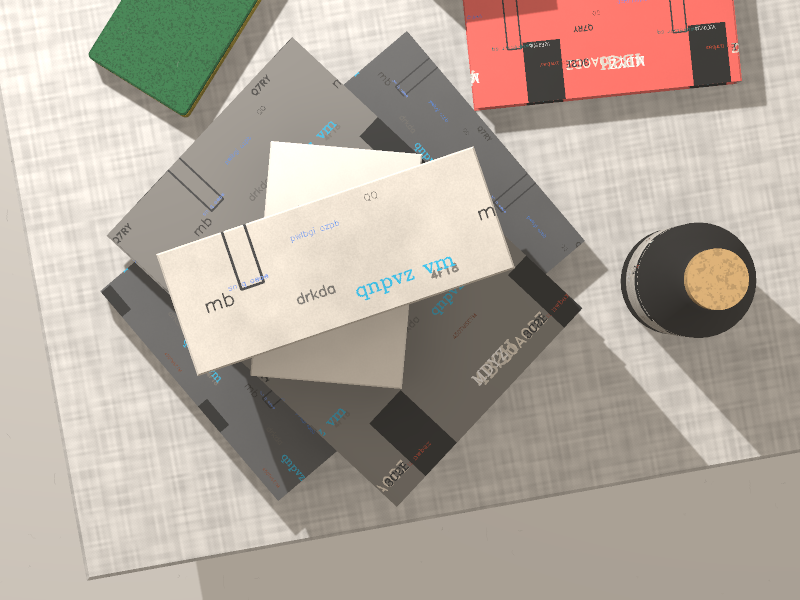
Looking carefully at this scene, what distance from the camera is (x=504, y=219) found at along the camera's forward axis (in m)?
1.625

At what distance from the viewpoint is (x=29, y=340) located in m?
2.255

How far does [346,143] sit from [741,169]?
22.7 centimetres

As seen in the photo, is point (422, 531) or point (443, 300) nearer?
point (443, 300)

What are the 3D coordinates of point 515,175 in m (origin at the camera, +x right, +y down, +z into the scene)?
(0.064, -0.069, 1.625)

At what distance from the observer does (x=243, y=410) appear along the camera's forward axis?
1.625m

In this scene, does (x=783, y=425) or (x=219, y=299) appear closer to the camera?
(x=219, y=299)

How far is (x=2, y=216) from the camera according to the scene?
7.398 feet

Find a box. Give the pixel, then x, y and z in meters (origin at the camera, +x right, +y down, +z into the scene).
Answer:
[335,261], at (-0.030, -0.018, 1.344)

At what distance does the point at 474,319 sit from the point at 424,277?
10.39 inches

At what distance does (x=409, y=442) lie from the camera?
1605 millimetres

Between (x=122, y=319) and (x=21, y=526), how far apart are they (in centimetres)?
64.2

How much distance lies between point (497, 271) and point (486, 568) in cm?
93.8

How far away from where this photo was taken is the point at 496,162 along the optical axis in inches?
63.97

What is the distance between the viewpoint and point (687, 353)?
165.0 cm

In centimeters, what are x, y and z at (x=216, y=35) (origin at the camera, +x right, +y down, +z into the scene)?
(-10.2, -14.7, 162.4)

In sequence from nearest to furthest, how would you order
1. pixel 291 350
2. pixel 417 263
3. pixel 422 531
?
pixel 417 263
pixel 291 350
pixel 422 531

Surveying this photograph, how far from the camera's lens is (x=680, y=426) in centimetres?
165.0
